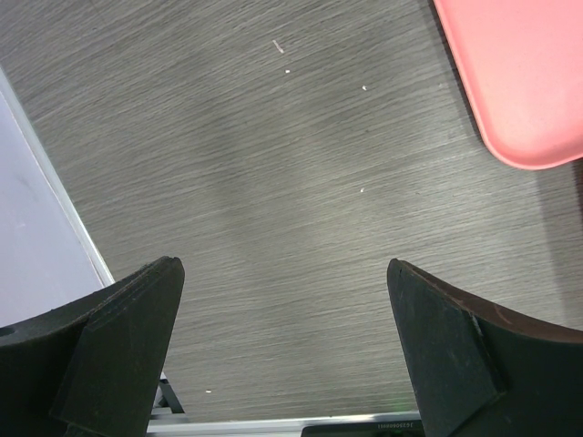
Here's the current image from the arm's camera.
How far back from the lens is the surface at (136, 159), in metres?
0.310 metres

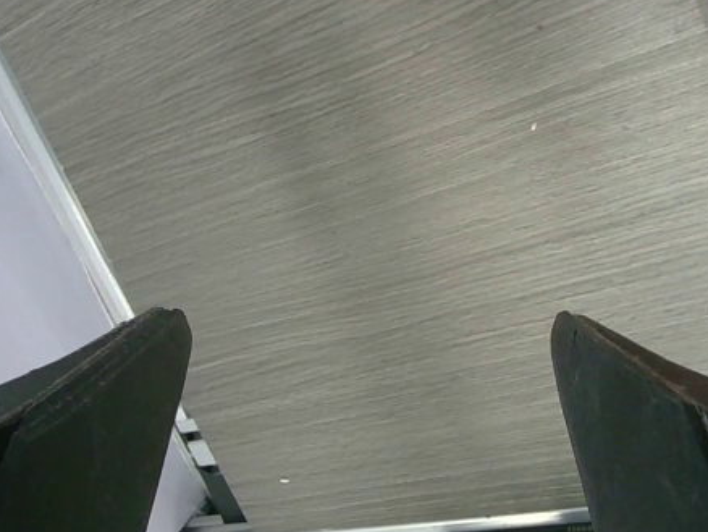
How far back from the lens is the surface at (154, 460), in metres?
0.130 metres

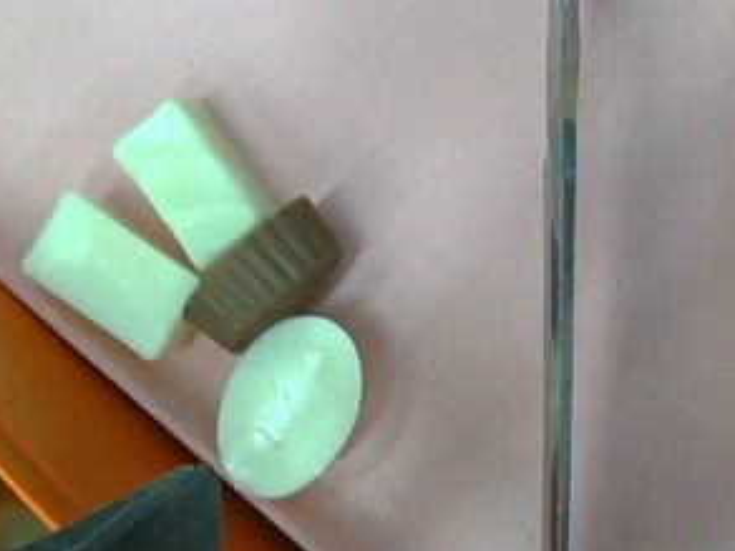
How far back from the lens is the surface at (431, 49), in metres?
0.217 metres

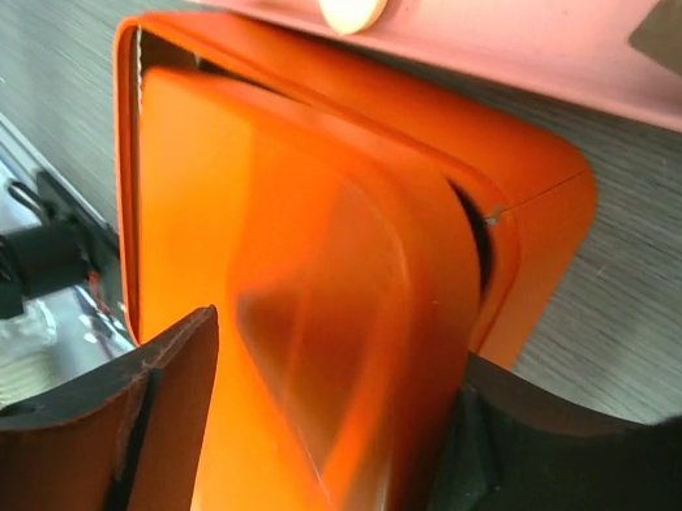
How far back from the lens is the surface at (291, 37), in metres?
0.196 metres

